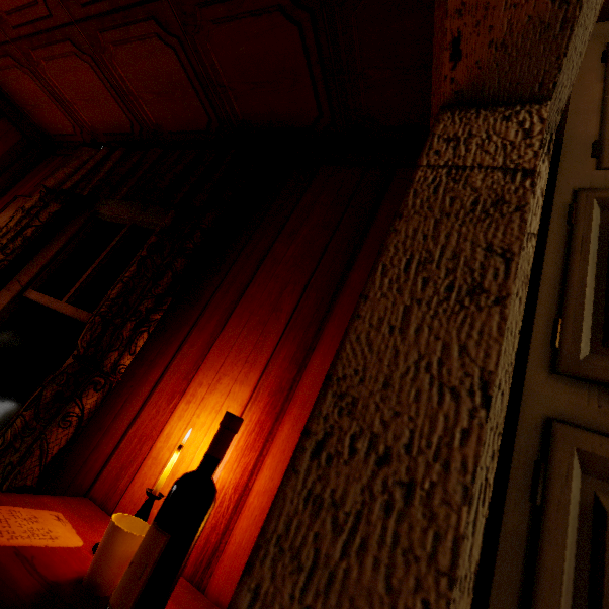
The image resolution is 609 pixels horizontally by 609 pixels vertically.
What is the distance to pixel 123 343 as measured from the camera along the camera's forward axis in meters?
1.40

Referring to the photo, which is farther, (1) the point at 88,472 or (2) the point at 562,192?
(1) the point at 88,472

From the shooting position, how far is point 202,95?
81.8 inches

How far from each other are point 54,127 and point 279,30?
2.78 m

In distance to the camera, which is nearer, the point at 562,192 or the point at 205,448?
the point at 562,192

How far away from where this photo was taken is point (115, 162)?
2.30 m

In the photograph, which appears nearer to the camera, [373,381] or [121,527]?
[373,381]

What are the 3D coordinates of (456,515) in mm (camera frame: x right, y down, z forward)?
(176, 243, 368)

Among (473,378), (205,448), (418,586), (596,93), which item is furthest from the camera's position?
(205,448)

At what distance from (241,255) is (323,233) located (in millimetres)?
449

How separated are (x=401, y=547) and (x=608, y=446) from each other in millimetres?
383

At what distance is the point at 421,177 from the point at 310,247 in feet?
3.15

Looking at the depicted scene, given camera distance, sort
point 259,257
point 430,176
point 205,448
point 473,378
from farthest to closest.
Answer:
point 259,257
point 205,448
point 430,176
point 473,378

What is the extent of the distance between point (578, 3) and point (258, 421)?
1321 millimetres

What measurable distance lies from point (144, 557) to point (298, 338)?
0.85 metres

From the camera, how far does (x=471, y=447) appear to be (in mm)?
400

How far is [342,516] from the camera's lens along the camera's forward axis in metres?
0.40

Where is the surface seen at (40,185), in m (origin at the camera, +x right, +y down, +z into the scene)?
(-1.96, -0.88, 2.44)

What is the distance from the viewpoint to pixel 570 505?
0.47 meters

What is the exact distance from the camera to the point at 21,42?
2.37 m

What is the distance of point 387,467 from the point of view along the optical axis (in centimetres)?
41

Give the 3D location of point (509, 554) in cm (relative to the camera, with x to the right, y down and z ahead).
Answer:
(30, 37, 47)

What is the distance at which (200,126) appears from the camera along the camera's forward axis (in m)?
2.31
